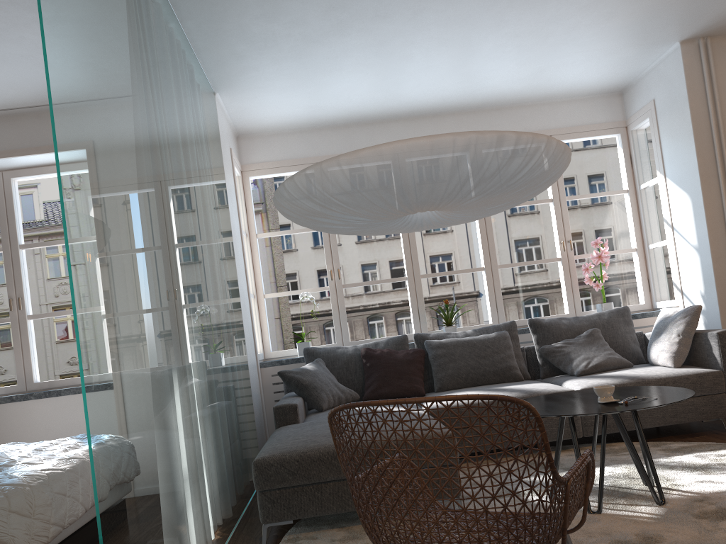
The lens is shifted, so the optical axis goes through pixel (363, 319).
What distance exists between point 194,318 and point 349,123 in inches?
124

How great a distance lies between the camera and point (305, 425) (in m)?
3.64

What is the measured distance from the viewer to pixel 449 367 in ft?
15.1

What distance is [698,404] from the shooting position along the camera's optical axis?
399cm

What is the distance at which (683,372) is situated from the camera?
404cm

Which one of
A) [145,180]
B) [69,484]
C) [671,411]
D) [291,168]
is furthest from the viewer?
[291,168]

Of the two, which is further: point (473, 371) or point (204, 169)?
point (473, 371)

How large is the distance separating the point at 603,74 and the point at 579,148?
51.5 m

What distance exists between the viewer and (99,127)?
1967mm

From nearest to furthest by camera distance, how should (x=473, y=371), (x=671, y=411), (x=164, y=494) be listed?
(x=164, y=494) < (x=671, y=411) < (x=473, y=371)

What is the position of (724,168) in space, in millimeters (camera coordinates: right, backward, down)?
(2680, -4652, -1120)

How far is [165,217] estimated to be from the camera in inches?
104

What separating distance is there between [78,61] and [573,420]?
2.39 m

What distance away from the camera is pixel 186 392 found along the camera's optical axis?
261 cm

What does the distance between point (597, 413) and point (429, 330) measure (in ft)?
187

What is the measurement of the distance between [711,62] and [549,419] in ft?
9.77

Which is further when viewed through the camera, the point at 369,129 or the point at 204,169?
the point at 369,129

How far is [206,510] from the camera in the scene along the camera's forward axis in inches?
107

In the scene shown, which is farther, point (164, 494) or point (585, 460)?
point (164, 494)

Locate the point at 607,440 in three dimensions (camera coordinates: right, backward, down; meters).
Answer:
(1.65, -4.22, 0.82)

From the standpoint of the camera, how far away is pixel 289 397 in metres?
4.28

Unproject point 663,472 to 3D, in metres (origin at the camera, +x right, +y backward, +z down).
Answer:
(1.55, -3.24, 0.79)

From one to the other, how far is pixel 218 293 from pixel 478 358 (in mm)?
2004
